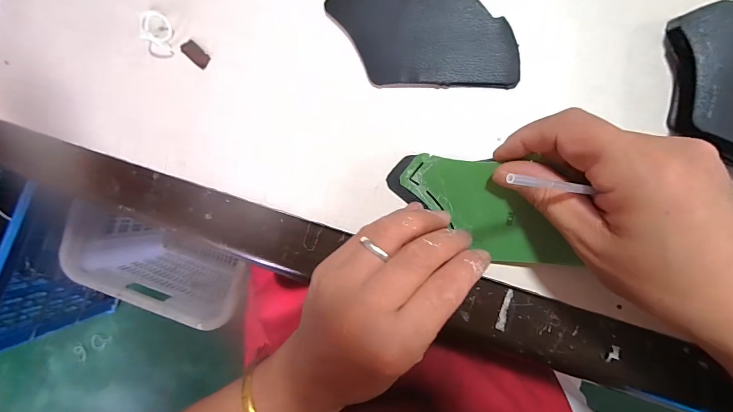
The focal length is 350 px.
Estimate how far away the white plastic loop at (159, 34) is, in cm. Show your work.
Edges: (156, 11), (156, 57)
Physical size ≈ 3.3 cm
Size in the image = 57 − 11 = 46 px
Depth = focal length × physical size ÷ size in the image = 350 × 3.3 ÷ 46 = 25.1 cm
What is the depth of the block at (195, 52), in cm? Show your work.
Edges: (182, 43), (207, 66)
Physical size ≈ 2.4 cm
Size in the image = √((207 − 182)² + (66 − 43)²) = 34 px
Depth = focal length × physical size ÷ size in the image = 350 × 2.4 ÷ 34 = 24.7 cm
